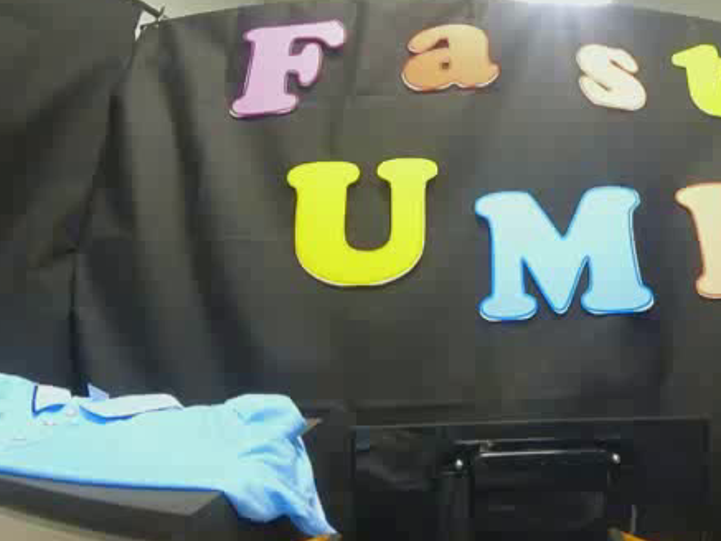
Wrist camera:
1. As seen in the photo, which lies farther from the camera: the dark cabinet near x=80, y=538 or the light blue shirt near x=121, y=439?
The light blue shirt.
2. How far do you reckon the dark cabinet near x=80, y=538 is from the light blue shirt near x=121, y=439? A rough figure will do.
11 centimetres.
3. Is the spot at x=543, y=526 at less than 20 centimetres from the camera? Reply YES or NO.
NO.
4. depth of the spot at x=132, y=272
A rough figure will do.
109 centimetres.
